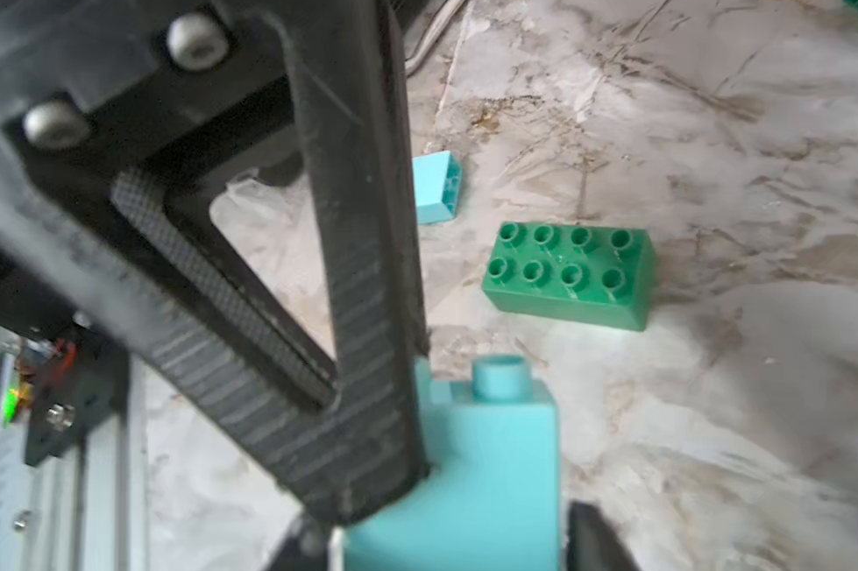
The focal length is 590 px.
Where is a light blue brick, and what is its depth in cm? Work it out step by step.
Position in the image: (454, 564)
Edges: (352, 528), (559, 525)
Span in pixels = √((559 - 352)² + (528 - 525)²) = 207 px
True span ≈ 2.9 cm
Distance from the camera = focal length × true span / span in pixels = 590 × 2.9 / 207 = 8.3 cm
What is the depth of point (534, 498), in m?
0.082
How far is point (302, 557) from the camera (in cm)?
8.2
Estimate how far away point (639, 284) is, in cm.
21.9
